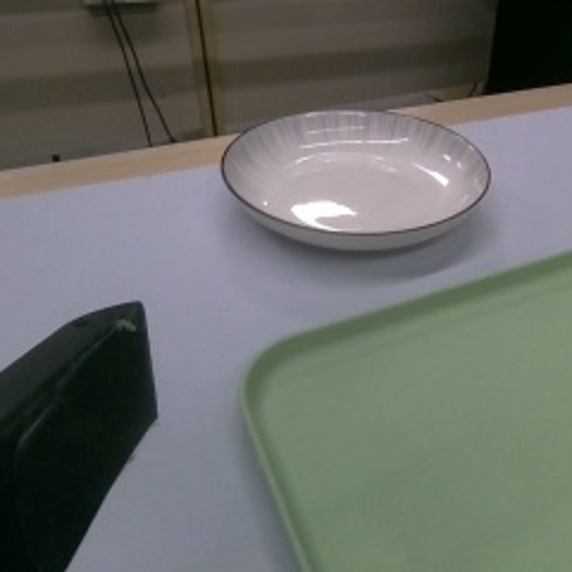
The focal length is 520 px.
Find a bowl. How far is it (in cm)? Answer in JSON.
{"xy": [353, 179], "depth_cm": 38.1}
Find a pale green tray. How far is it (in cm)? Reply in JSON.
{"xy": [463, 454], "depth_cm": 20.9}
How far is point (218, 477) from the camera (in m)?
0.202
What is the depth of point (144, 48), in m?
1.287
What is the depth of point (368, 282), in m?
0.298
